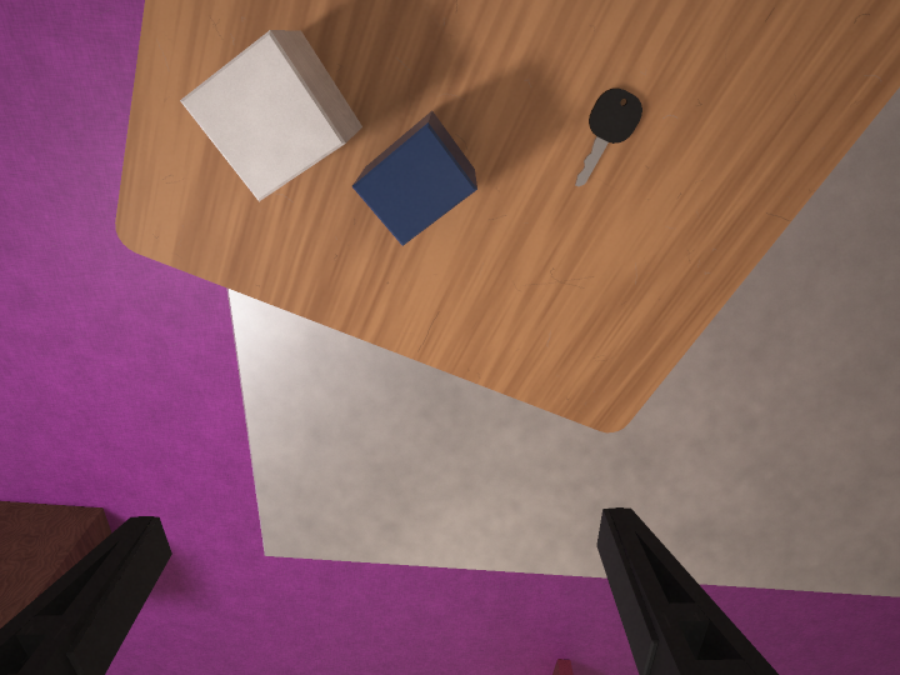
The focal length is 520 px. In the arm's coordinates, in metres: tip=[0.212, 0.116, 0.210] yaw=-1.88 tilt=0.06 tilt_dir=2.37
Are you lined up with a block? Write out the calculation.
Block: pixel (416, 179)
Going straight down, the gripper lands at: (434, 186)
Gap right in the picture ≈ -0.009 m
Gap up in the picture ≈ 0.003 m
Picture right, in the arm's axes = (cos(yaw), sin(yaw)) = (cos(-1.88), sin(-1.88)) = (-0.304, -0.953)
Picture up, in the arm's axes = (-sin(yaw), cos(yaw)) = (0.953, -0.304)
Move = gap right × picture right + gap up × picture up = -0.009 × (-0.304, -0.953) + 0.003 × (0.953, -0.304) = (0.006, 0.008) m
Target = tip + move = (0.212, 0.116) + (0.006, 0.008) = (0.218, 0.124) m
Distance to move = √(0.006² + 0.008²) = 0.010 m
Lined up (within 0.02 m)? 0.010 < 0.02, so yes
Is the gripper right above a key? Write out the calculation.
Key: pixel (610, 125)
Going straight down, the gripper lands at: (434, 186)
Gap right in the picture ≈ 0.100 m
Gap up in the picture ≈ 0.022 m
Picture right, in the arm's axes = (cos(yaw), sin(yaw)) = (cos(-1.88), sin(-1.88)) = (-0.304, -0.953)
Picture up, in the arm's axes = (-sin(yaw), cos(yaw)) = (0.953, -0.304)
Move = gap right × picture right + gap up × picture up = 0.100 × (-0.304, -0.953) + 0.022 × (0.953, -0.304) = (-0.009, -0.102) m
Target = tip + move = (0.212, 0.116) + (-0.009, -0.102) = (0.203, 0.014) m
Distance to move = √((-0.009)² + (-0.102)²) = 0.102 m
Lined up (within 0.02 m)? 0.102 ≥ 0.02, so no
